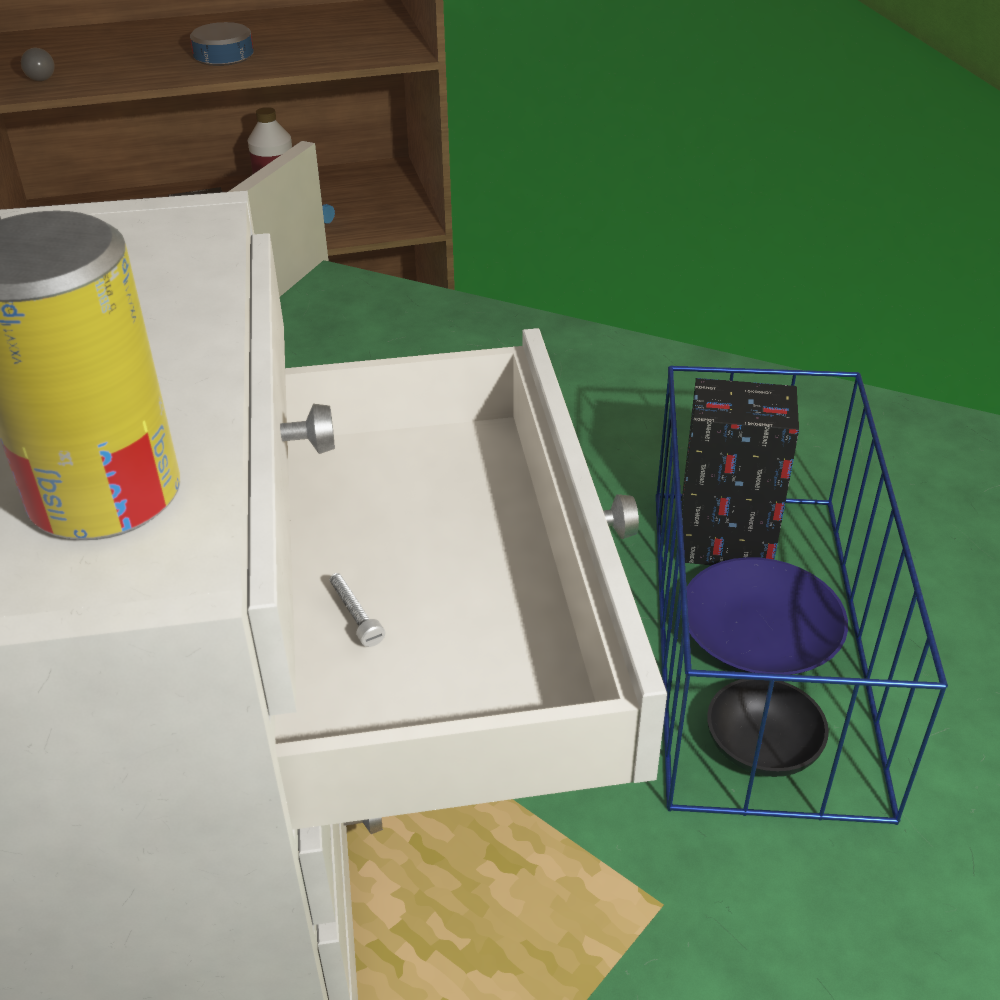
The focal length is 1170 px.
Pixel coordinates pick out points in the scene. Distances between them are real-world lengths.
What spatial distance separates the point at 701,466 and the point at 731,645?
0.541 feet

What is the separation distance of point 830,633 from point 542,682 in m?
0.482

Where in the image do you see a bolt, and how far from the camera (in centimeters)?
(366, 625), 67.7 centimeters

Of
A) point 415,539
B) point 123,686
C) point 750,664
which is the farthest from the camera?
point 750,664

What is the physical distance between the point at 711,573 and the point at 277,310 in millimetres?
537

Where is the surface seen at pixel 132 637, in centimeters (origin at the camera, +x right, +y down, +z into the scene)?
(-14.3, 5.3, 45.7)

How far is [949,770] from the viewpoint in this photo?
0.961 meters

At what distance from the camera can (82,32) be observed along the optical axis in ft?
5.769

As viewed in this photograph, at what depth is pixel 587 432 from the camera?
1321mm

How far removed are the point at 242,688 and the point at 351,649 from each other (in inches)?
7.85

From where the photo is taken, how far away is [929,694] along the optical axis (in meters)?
1.023

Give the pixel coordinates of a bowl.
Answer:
(784,730)

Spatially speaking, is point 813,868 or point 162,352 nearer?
point 162,352

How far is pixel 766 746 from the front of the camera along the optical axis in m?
0.976

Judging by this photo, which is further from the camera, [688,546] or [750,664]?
[688,546]

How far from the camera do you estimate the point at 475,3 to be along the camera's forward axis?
439.8 centimetres

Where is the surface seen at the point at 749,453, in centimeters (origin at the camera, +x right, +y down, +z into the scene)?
(22.5, -4.2, 105.8)

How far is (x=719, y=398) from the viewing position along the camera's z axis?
1.070m

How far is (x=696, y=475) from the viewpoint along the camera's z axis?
108.3 centimetres
